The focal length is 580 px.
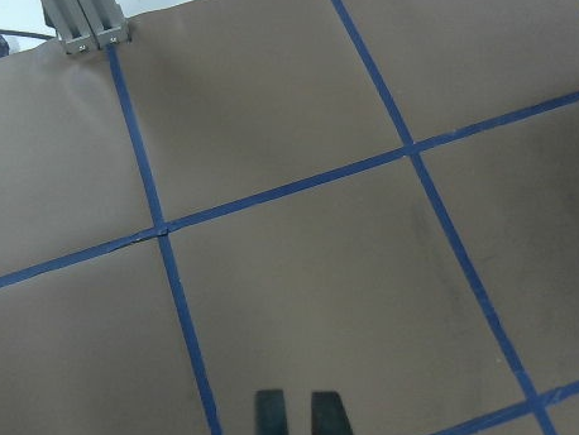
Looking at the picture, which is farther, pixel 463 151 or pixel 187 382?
pixel 463 151

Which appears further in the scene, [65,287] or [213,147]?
[213,147]

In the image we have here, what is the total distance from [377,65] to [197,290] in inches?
11.09

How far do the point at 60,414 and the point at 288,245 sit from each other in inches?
9.22

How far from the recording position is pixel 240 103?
56.6 centimetres

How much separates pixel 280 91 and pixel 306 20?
0.290 feet

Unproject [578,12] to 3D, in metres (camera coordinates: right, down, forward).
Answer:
(0.292, -0.208, 0.604)

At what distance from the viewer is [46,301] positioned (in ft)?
1.632

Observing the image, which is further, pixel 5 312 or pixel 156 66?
pixel 156 66

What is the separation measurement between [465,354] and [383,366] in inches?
2.66

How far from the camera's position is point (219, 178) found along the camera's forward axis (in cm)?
53.8

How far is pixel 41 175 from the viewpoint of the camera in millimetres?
540

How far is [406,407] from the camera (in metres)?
0.469

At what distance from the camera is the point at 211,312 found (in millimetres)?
495

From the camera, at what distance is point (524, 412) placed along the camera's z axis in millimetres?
469

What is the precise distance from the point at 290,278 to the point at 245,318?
0.051 meters

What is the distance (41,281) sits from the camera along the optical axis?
1.653ft

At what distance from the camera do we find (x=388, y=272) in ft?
1.666

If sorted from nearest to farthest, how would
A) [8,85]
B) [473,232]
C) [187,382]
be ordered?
[187,382] → [473,232] → [8,85]

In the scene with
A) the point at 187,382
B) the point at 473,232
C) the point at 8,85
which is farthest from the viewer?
the point at 8,85

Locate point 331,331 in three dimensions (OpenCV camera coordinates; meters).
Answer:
(0.035, 0.095, 0.490)

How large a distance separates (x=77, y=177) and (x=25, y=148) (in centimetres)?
6.3

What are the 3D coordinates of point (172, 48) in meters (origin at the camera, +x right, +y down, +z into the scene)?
(-0.119, -0.172, 0.588)
